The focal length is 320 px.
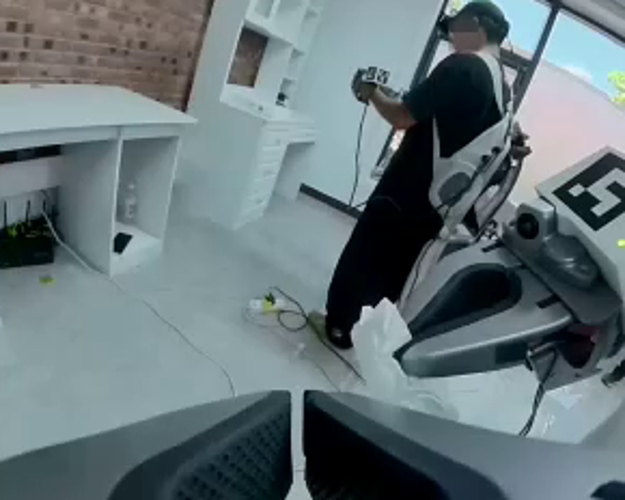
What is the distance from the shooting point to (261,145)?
203.2 cm

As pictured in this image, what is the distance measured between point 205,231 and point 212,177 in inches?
15.59

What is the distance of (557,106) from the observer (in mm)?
2662

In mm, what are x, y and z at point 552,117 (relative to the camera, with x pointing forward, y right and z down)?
(2712, 2437, -1313)

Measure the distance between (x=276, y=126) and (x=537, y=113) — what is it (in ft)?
8.702

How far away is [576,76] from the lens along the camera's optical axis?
249.3cm

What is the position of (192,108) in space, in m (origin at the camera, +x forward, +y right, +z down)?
(2.068, -0.835, -0.988)

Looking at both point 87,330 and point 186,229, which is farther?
point 186,229

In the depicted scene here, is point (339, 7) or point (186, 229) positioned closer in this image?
point (186, 229)

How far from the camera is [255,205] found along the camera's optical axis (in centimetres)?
241.7

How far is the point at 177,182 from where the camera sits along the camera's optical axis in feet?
7.630

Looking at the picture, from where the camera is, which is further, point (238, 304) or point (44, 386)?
point (238, 304)

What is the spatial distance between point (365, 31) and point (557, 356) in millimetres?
3322

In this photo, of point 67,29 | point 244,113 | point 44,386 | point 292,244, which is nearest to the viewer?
point 44,386

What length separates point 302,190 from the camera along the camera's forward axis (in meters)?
3.424

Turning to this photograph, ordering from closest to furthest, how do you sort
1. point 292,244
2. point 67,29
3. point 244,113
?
point 67,29 < point 244,113 < point 292,244

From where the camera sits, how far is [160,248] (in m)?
1.724

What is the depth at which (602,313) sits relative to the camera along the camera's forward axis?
0.152m

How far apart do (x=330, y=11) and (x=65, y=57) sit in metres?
2.473

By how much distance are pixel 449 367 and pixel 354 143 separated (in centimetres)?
317.8

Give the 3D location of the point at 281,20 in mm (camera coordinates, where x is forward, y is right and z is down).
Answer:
(2081, -224, -1702)

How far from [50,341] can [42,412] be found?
0.308 m

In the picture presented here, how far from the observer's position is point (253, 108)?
2007 mm
